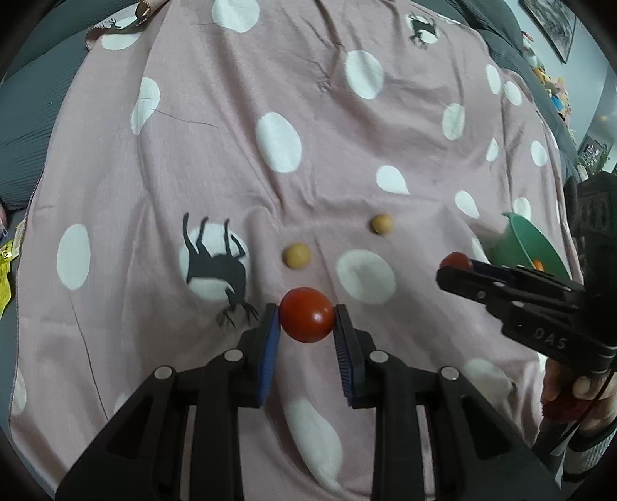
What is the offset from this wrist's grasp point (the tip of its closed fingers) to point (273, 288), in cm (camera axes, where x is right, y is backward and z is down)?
(-2.8, -5.4, -0.6)

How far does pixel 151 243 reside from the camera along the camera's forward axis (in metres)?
0.179

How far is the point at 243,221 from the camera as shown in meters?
0.226

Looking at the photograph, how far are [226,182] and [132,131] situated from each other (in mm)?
129

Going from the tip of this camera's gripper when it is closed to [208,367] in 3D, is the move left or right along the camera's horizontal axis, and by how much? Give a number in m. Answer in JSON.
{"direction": "left", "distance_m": 0.034}

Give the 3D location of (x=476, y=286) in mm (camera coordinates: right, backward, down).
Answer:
(104, -119, 21)

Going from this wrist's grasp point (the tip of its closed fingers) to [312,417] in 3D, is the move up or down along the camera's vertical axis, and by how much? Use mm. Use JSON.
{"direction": "down", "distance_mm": 80}

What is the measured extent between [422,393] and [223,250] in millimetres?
194

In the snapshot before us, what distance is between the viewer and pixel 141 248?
174mm

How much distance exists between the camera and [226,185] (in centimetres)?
21.7

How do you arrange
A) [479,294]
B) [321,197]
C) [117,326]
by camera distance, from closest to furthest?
[479,294]
[117,326]
[321,197]

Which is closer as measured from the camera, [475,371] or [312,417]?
[312,417]

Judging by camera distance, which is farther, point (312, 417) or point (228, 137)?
point (228, 137)

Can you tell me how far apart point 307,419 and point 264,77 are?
0.332 m

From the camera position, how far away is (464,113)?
0.306 m

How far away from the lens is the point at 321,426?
0.138 meters

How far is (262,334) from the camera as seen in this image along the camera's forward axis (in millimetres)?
92

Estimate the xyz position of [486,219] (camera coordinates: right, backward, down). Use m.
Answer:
(0.385, -0.402, -0.070)

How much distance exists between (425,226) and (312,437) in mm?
299

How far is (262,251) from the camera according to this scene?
20.4 cm

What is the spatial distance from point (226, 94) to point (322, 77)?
0.407 feet

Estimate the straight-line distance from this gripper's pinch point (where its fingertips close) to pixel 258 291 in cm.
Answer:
7.3

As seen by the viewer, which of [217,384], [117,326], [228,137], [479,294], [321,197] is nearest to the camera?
[217,384]

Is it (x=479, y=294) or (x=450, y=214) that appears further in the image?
(x=450, y=214)

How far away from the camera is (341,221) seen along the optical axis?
0.294 metres

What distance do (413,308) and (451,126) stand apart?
1.085 feet

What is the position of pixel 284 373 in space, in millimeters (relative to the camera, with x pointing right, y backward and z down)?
(-17, -148, 84)
